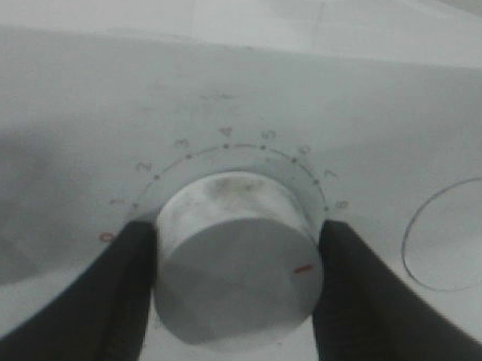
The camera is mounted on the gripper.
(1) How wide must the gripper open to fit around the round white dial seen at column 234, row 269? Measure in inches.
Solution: 1.3 in
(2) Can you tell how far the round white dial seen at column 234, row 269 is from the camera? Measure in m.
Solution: 0.104 m
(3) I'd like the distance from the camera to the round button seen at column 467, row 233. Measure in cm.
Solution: 13.2 cm
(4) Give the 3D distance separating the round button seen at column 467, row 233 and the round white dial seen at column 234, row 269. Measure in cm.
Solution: 6.4 cm
